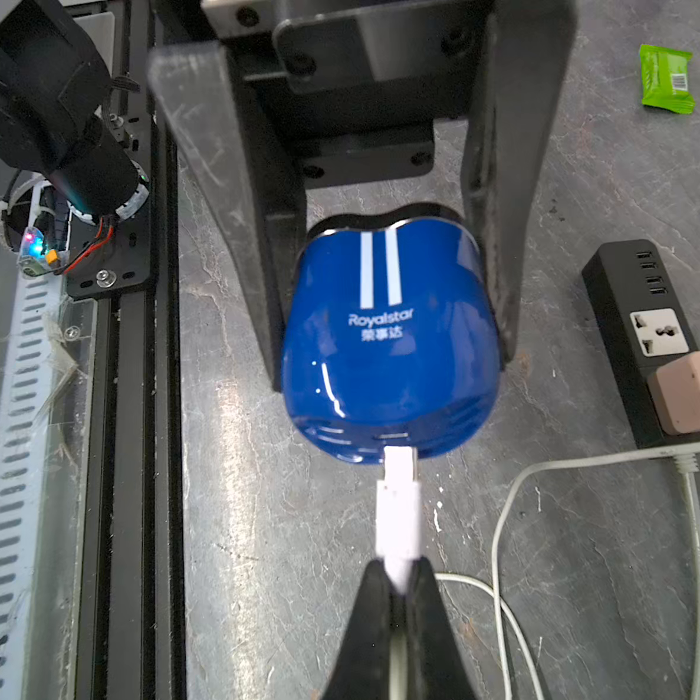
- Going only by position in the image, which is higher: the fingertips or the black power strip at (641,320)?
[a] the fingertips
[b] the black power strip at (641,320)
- [b]
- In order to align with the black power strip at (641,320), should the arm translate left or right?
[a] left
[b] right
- [b]
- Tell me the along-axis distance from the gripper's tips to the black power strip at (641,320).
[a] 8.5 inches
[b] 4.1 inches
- [a]
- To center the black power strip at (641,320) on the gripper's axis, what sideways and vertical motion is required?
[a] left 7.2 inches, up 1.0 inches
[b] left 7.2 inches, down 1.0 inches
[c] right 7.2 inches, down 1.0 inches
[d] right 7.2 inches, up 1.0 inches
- [c]
